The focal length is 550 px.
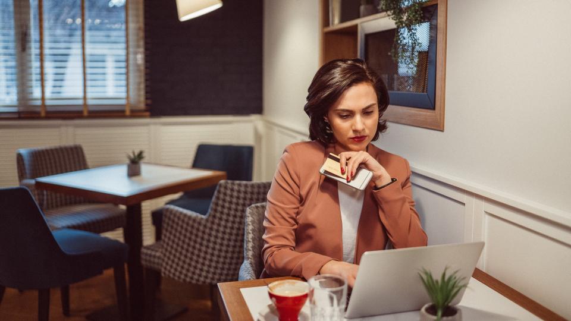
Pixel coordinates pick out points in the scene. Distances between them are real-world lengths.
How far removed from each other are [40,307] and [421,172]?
2051 mm

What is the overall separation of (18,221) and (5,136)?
222 cm

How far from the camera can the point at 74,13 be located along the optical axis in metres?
4.49

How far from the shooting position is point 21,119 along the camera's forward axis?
4.49 meters

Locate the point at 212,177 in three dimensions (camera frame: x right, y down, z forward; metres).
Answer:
(-0.49, 0.11, 3.60)

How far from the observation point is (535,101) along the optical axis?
1539 millimetres

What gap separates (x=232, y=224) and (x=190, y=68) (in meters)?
2.60

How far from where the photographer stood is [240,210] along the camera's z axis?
2615mm

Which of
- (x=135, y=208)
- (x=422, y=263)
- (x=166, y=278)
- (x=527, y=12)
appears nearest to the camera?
(x=422, y=263)

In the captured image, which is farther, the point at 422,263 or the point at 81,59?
the point at 81,59

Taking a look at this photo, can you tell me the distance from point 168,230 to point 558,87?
1996mm

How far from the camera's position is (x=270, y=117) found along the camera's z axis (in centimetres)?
483

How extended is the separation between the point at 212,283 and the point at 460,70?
5.15 feet

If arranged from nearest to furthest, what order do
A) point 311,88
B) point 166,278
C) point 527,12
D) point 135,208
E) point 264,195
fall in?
point 527,12 < point 311,88 < point 264,195 < point 135,208 < point 166,278

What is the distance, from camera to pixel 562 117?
1446mm

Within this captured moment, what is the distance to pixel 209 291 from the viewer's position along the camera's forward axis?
3785 millimetres

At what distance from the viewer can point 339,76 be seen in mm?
1763

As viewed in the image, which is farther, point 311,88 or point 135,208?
point 135,208

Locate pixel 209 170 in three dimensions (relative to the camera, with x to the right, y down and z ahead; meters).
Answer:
(-0.56, 0.07, 3.98)

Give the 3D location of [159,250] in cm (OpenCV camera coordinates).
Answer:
(-68, 49, 297)

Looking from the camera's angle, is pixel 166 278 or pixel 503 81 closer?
pixel 503 81

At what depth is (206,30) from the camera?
16.0ft

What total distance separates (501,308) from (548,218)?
0.29m
